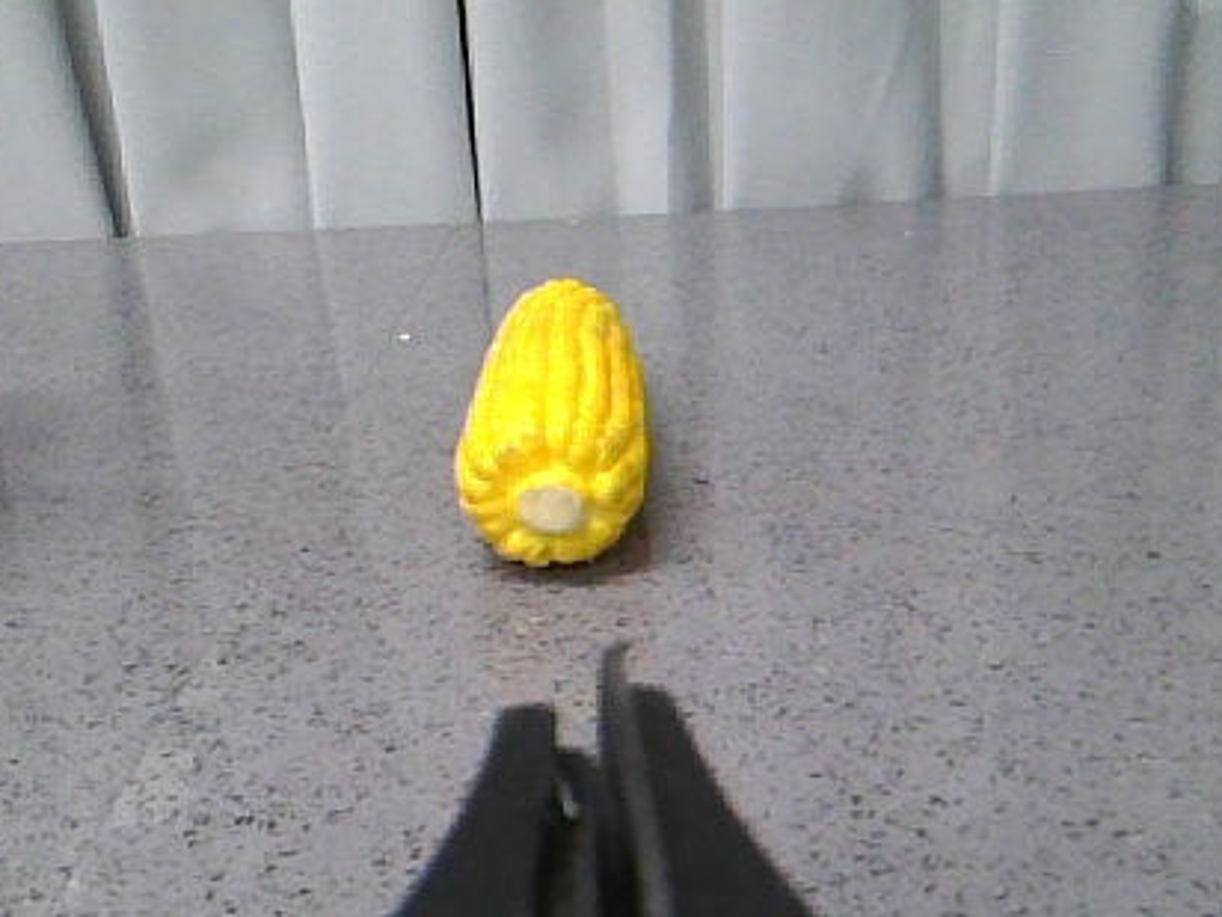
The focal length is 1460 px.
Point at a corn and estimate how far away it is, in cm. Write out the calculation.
Pixel: (556, 443)
Edge pixels: (467, 422), (645, 422)
Size in the image = 645 - 467 = 178 px
True size ≈ 4.8 cm
Depth = focal length · true size / size in the image = 1460 · 4.8 / 178 = 39.4 cm
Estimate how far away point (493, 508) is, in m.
0.375
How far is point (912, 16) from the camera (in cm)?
72.9
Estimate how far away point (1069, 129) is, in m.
0.749
